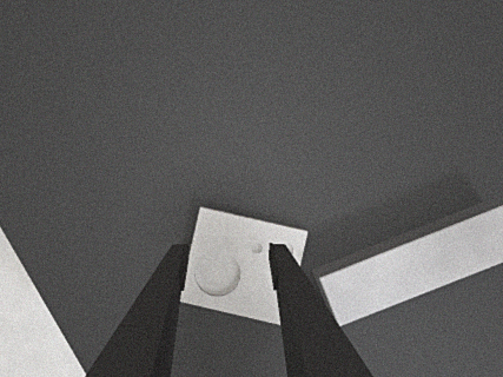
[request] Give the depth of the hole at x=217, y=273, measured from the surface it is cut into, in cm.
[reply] Approx. 0.4 centimetres
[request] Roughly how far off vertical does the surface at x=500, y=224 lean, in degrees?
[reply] Approx. 90°
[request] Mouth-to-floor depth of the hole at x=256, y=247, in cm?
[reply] Approx. 0.3 centimetres
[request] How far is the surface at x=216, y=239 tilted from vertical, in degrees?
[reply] Approx. 90°
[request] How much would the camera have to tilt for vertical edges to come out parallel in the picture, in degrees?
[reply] Approx. 88°
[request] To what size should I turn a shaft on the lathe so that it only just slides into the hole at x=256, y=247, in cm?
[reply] Approx. 0.9 centimetres
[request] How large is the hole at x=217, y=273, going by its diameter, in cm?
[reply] Approx. 3.8 centimetres
